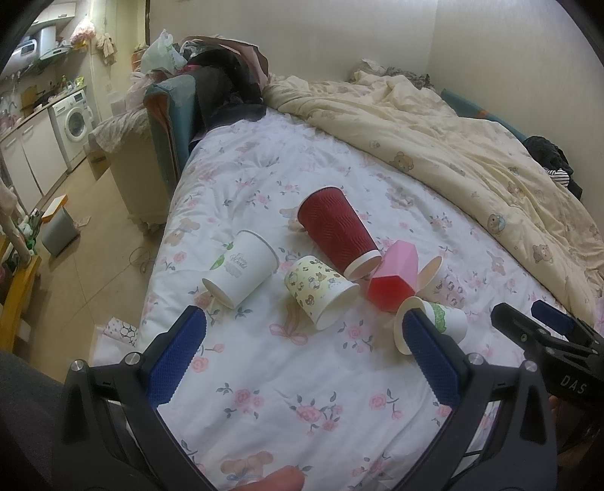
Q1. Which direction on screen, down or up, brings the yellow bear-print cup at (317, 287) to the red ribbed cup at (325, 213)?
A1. up

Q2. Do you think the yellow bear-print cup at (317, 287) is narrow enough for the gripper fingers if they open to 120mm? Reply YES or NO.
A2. YES

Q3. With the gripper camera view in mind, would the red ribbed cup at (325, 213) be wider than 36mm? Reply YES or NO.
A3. YES

